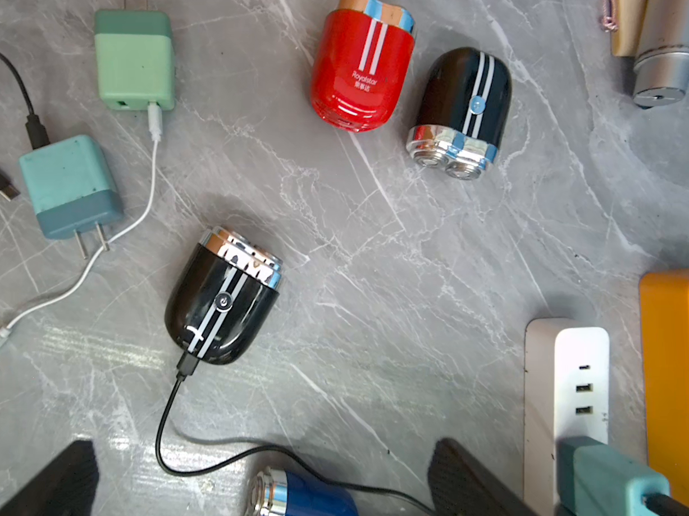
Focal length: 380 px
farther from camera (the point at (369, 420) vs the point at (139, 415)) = point at (369, 420)
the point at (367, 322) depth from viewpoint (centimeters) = 26.5
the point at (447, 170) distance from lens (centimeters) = 26.4
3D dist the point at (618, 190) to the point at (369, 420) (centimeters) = 24.3
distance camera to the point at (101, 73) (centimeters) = 18.3
